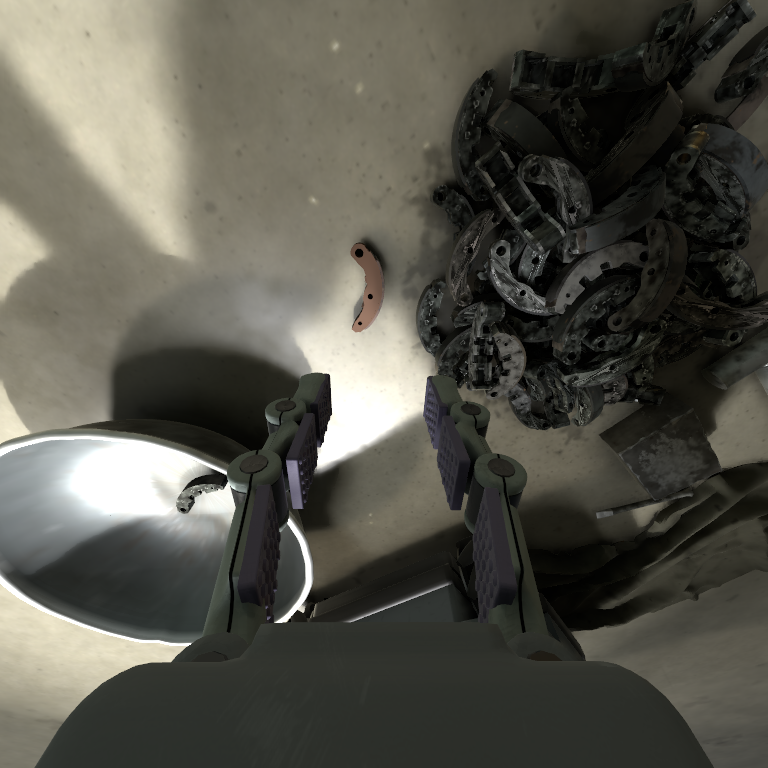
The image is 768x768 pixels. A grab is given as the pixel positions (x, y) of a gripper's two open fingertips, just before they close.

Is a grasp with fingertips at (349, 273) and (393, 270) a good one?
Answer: Yes

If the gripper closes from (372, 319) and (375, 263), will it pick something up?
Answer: No

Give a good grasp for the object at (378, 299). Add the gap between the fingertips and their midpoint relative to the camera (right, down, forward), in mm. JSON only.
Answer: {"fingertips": [[353, 288], [394, 288]], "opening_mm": 41, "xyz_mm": [-10, -97, 323]}

